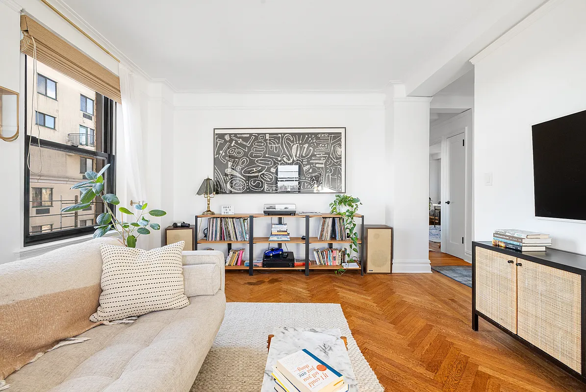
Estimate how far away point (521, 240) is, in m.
1.78
